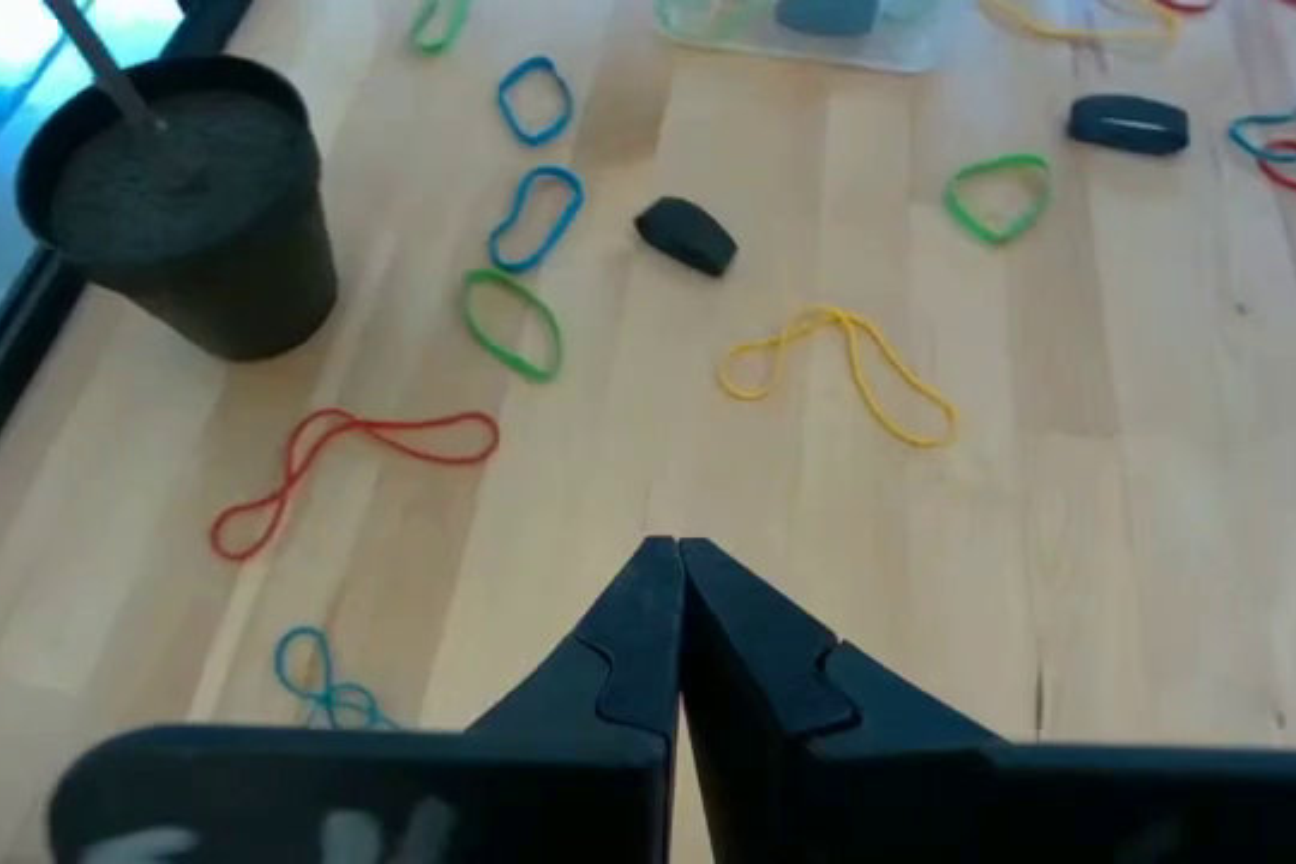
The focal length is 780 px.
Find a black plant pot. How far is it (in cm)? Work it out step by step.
Location: (178, 214)
Edges: (134, 301), (275, 72)
Span in pixels = √((275 - 134)² + (301 - 72)²) = 269 px
Actual span ≈ 11.9 cm
Distance = focal length × actual span / span in pixels = 780 × 11.9 / 269 = 34.5 cm
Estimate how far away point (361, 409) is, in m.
0.373
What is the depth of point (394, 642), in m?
0.322
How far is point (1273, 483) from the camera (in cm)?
33.7
